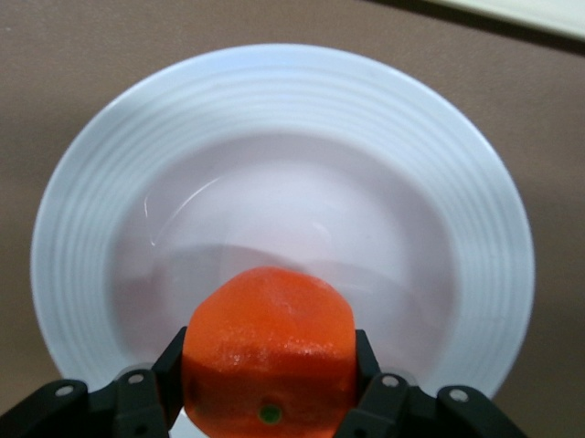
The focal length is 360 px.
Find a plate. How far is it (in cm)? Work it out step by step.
Position in the image: (307, 159)
Endpoints: (37, 215), (526, 222)
Size in the image = √((526 - 37)² + (222 - 215)²) = 489 px
Physical size ≈ 21.4 cm
Depth = focal length × physical size / size in the image = 360 × 21.4 / 489 = 15.8 cm
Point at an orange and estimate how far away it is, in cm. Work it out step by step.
Position in the image: (269, 347)
Endpoints: (183, 352), (355, 352)
Size in the image = 355 - 183 = 172 px
Physical size ≈ 6.0 cm
Depth = focal length × physical size / size in the image = 360 × 6.0 / 172 = 12.6 cm
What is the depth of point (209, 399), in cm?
11.6
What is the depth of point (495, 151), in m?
0.165
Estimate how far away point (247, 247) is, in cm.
17.1
